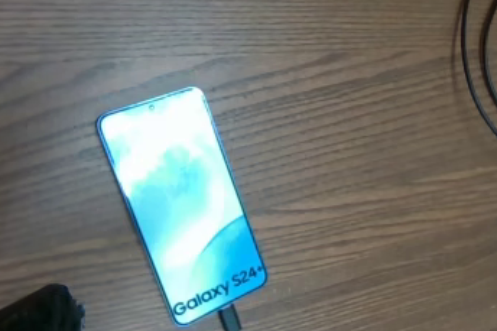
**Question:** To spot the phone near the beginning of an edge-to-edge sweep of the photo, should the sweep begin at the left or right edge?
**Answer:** left

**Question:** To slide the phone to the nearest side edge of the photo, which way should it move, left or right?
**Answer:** left

